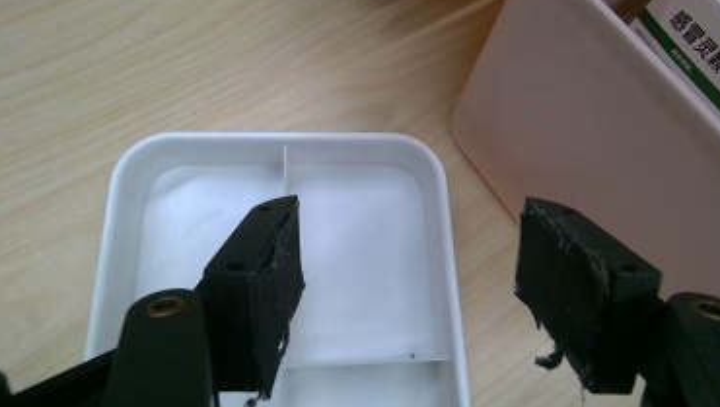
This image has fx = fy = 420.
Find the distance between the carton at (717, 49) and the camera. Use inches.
roughly 8.2 inches
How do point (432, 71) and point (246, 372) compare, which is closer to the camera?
point (246, 372)
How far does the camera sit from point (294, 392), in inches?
roughly 7.8 inches
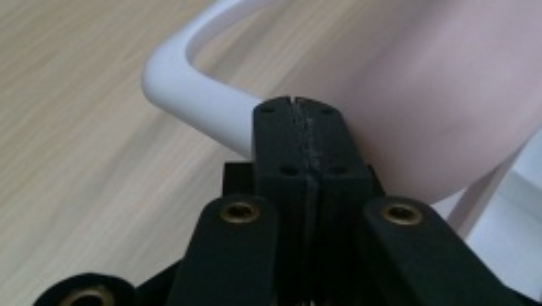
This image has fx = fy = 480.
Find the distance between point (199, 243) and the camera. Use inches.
roughly 2.6 inches
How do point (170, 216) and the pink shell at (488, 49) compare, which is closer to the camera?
the pink shell at (488, 49)
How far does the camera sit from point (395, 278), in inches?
roughly 2.5 inches
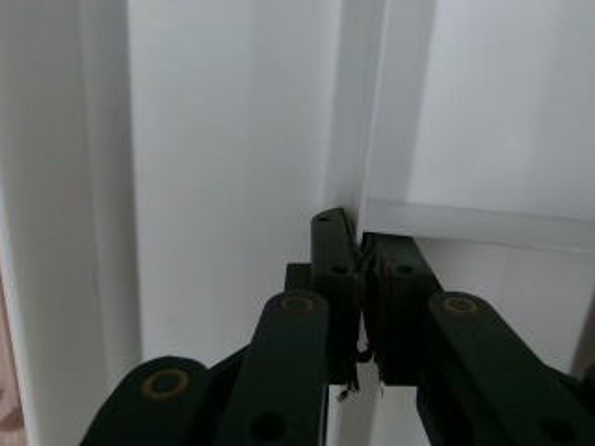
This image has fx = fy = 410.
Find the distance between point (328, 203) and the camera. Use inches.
roughly 5.6 inches
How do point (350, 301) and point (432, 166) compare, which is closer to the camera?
point (350, 301)
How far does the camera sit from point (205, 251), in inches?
roughly 6.4 inches
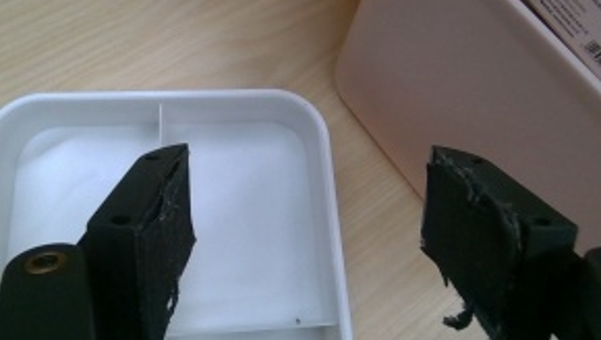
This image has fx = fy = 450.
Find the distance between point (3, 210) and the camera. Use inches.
roughly 7.9 inches
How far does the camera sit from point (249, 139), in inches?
roughly 9.3 inches
